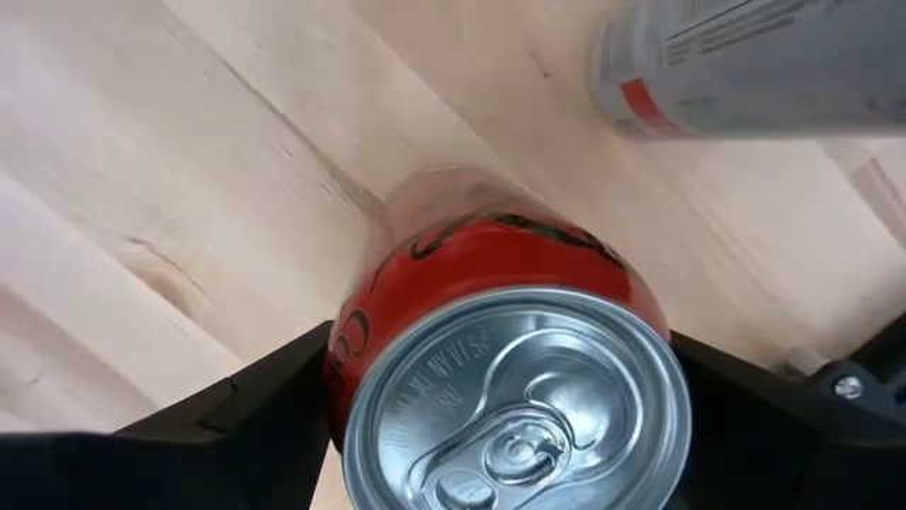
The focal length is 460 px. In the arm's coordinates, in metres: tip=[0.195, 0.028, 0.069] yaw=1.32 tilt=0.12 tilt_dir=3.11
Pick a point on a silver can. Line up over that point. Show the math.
Silver can: at (520, 412)
Going straight down, the gripper lands at: (495, 336)
Gap right in the image ≈ 0.001 m
Gap up in the image ≈ 0.003 m
Image right, in the arm's axes = (cos(yaw), sin(yaw)) = (cos(1.32), sin(1.32)) = (0.248, 0.969)
Image up, in the arm's axes = (-sin(yaw), cos(yaw)) = (-0.969, 0.248)
Move = gap right × image right + gap up × image up = 0.001 × (0.248, 0.969) + 0.003 × (-0.969, 0.248) = (-0.003, 0.002) m
Target = tip + move = (0.195, 0.028) + (-0.003, 0.002) = (0.192, 0.030) m
Distance to move = √((-0.003)² + 0.002²) = 0.004 m
Lined up to begin with (within 0.02 m)? 0.004 < 0.02, so yes
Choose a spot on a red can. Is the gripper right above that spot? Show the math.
Red can: at (470, 240)
Going straight down, the gripper lands at: (495, 336)
Gap right in the image ≈ -0.006 m
Gap up in the image ≈ 0.028 m
Image right, in the arm's axes = (cos(yaw), sin(yaw)) = (cos(1.32), sin(1.32)) = (0.248, 0.969)
Image up, in the arm's axes = (-sin(yaw), cos(yaw)) = (-0.969, 0.248)
Move = gap right × image right + gap up × image up = -0.006 × (0.248, 0.969) + 0.028 × (-0.969, 0.248) = (-0.029, 0.001) m
Target = tip + move = (0.195, 0.028) + (-0.029, 0.001) = (0.166, 0.029) m
Distance to move = √((-0.029)² + 0.001²) = 0.029 m
Lined up (within 0.02 m)? 0.029 ≥ 0.02, so no
